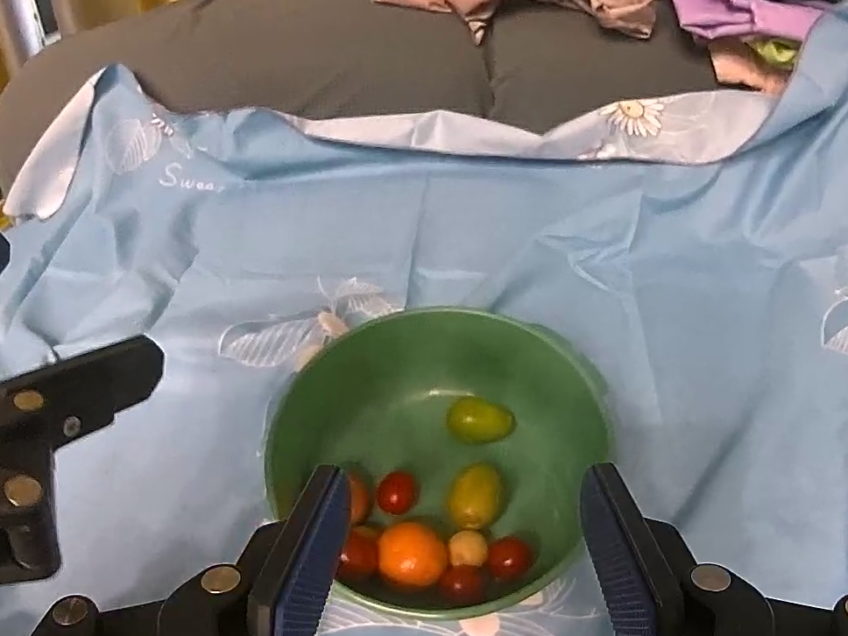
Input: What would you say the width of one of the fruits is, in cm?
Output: About 4.1 centimeters.
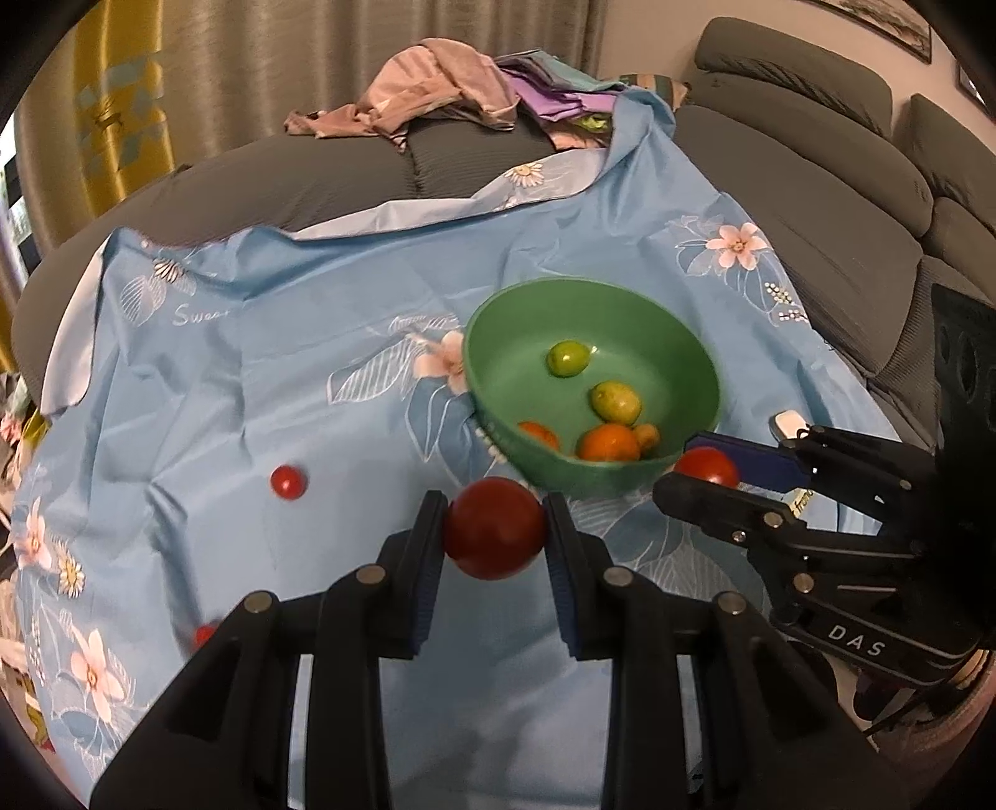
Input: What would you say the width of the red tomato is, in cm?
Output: About 3.1 centimeters.
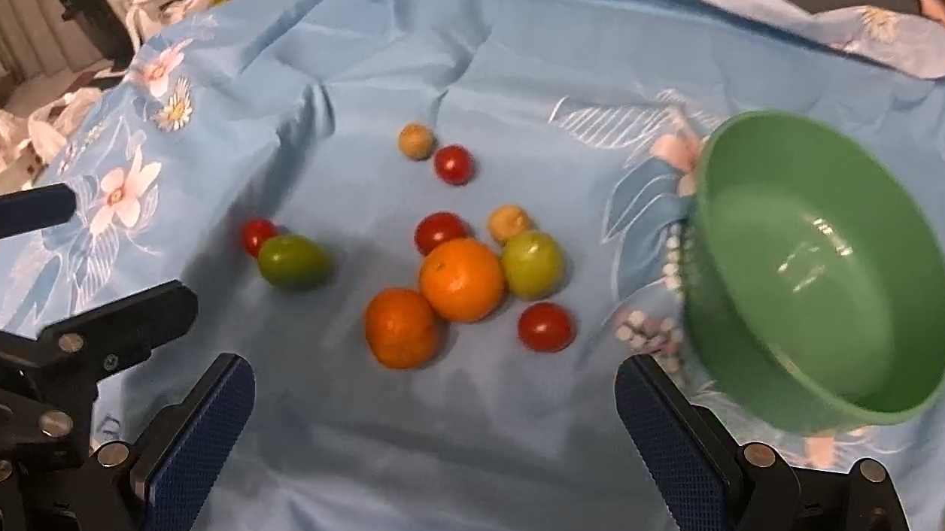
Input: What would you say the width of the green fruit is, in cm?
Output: About 3.5 centimeters.
